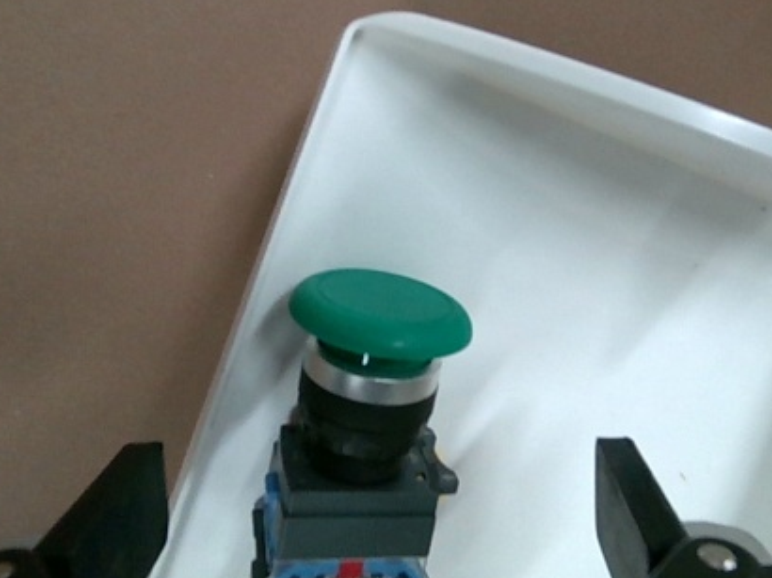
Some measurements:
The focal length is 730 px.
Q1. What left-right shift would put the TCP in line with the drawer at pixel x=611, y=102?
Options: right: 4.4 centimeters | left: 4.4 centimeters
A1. right: 4.4 centimeters

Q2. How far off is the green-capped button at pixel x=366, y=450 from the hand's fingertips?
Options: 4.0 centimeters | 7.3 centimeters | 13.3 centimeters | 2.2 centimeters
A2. 2.2 centimeters

